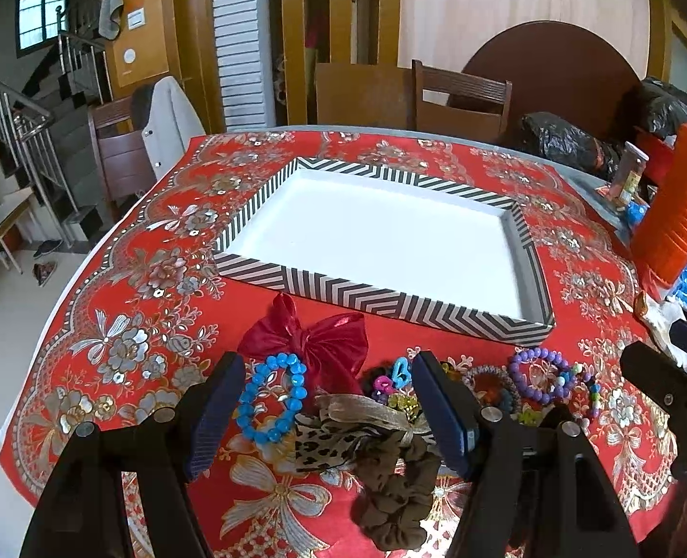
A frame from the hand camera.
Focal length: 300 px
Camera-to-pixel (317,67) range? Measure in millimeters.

Approx. 873 mm

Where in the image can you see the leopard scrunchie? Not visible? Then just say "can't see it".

(324,446)

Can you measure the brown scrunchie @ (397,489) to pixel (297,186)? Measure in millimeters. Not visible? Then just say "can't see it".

Approx. 387 mm

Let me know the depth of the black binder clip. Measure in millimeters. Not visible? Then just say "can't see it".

can't see it

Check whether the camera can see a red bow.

Yes

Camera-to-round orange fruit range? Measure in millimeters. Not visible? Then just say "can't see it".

can't see it

